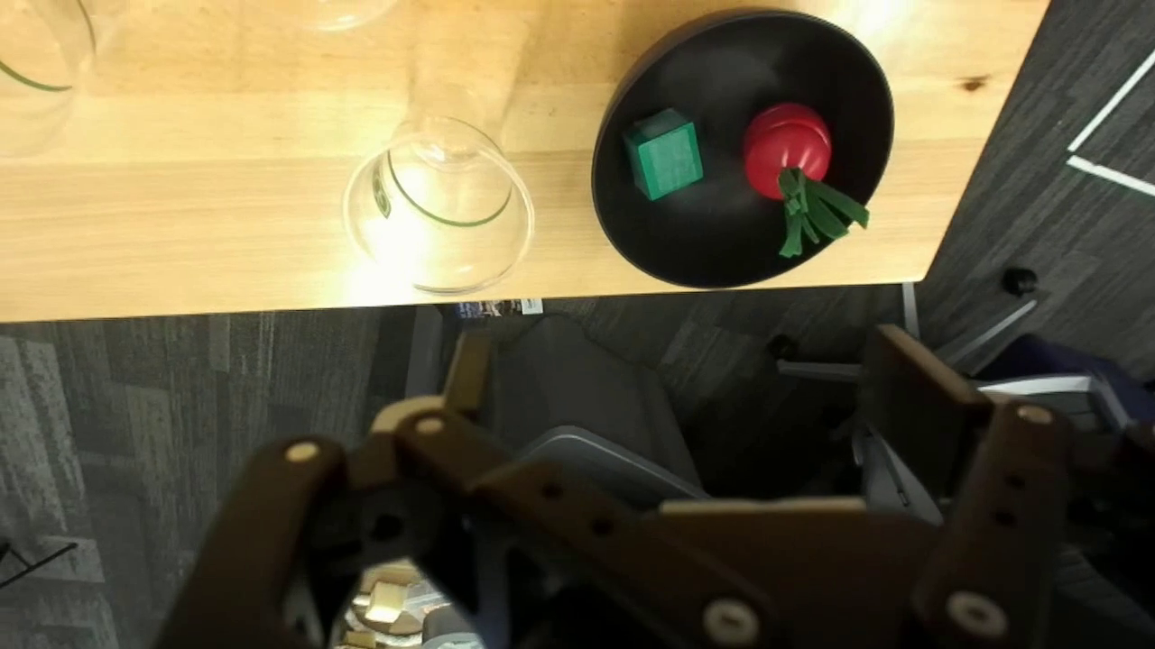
the green block width (centimeters) = 4.2
